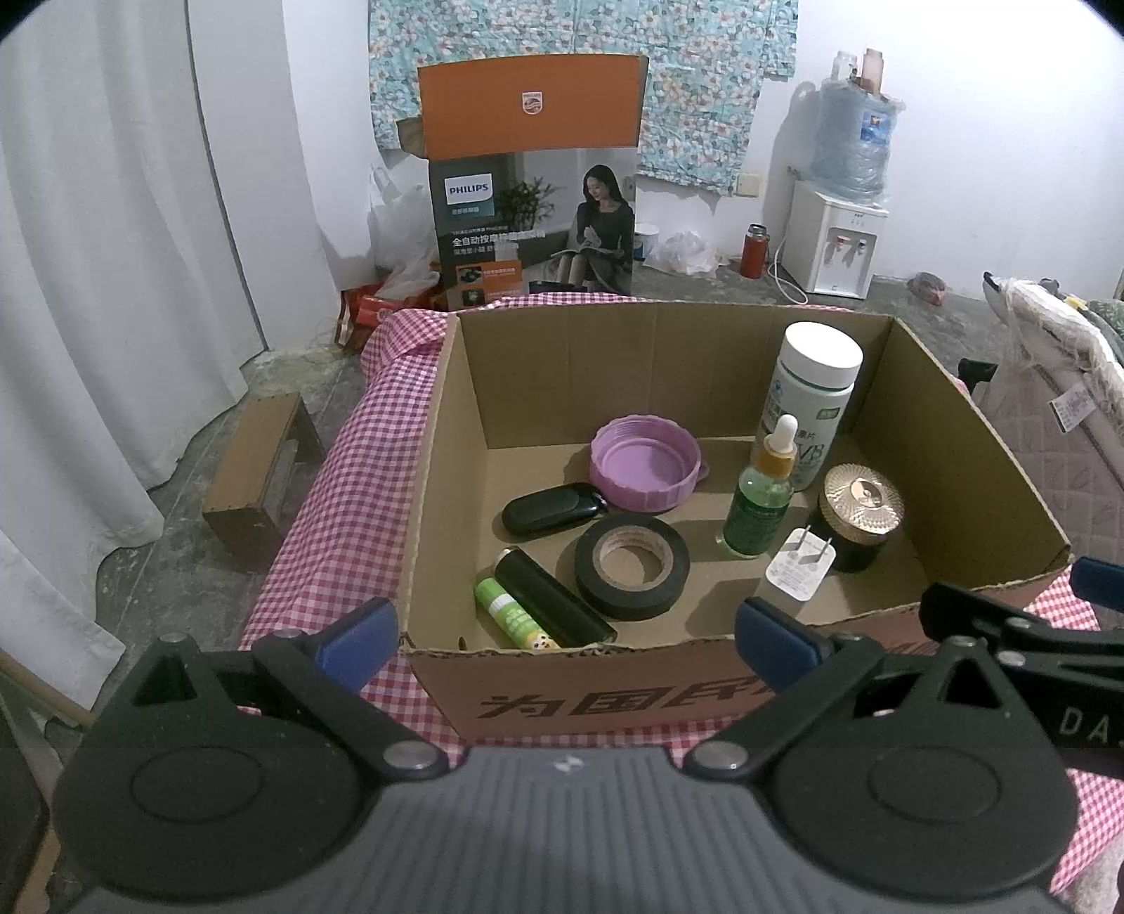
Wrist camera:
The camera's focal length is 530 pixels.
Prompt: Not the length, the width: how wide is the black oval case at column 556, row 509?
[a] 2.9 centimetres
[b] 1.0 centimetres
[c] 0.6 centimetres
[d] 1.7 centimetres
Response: [a] 2.9 centimetres

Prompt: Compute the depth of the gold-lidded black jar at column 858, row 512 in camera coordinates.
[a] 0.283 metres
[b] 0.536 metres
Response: [a] 0.283 metres

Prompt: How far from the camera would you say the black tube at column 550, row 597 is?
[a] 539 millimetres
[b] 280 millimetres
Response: [b] 280 millimetres

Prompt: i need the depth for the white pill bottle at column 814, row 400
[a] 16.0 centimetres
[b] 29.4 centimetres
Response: [b] 29.4 centimetres

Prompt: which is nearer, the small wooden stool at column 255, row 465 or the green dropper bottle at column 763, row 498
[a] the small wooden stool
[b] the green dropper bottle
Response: [b] the green dropper bottle

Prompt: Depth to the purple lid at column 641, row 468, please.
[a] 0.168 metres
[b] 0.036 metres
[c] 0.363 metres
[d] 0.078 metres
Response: [c] 0.363 metres

